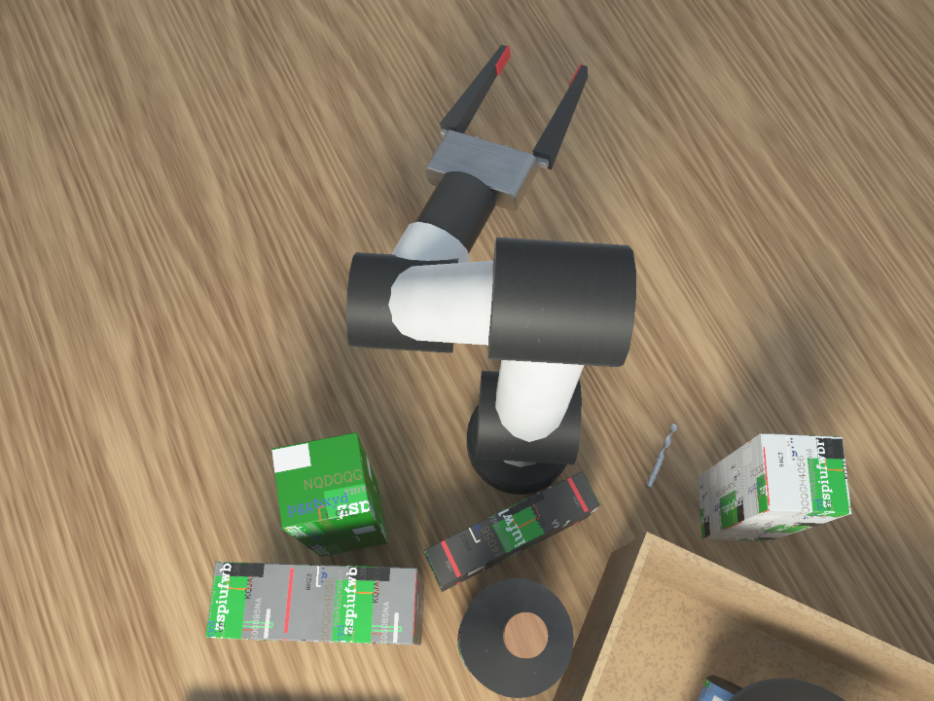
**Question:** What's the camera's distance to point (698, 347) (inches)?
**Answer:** 38 inches

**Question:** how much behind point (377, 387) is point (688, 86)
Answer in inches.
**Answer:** 6 inches

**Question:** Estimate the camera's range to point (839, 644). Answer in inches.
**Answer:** 30 inches

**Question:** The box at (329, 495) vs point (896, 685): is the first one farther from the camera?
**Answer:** no

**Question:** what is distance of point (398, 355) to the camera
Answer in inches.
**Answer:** 38 inches

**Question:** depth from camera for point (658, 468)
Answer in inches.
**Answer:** 36 inches

